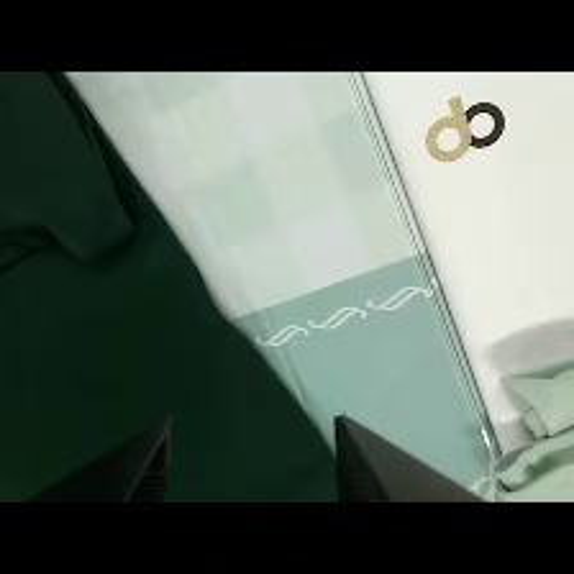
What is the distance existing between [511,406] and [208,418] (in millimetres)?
189

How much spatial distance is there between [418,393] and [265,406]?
9.8 centimetres

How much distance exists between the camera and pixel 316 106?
309 mm

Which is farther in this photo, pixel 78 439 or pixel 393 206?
pixel 78 439

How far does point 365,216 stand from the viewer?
1.060 feet

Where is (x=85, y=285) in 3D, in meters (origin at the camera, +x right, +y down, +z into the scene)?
(-0.109, -0.022, 0.393)

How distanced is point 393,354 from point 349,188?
0.101m

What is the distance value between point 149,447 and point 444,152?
22.1cm

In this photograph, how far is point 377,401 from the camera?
0.361 metres

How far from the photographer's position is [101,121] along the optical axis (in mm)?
350

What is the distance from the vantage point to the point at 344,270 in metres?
0.338

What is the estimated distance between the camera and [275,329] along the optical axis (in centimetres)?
36.5

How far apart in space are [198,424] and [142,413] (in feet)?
0.134

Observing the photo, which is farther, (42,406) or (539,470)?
(42,406)

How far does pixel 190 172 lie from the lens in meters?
0.343

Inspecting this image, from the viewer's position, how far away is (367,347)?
350mm

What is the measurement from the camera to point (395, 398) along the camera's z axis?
357 mm

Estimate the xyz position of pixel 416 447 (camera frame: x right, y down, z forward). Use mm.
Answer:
(104, 80, 365)

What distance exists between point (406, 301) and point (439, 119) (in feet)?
0.323

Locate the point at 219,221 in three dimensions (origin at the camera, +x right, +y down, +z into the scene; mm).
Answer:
(-18, -58, 350)
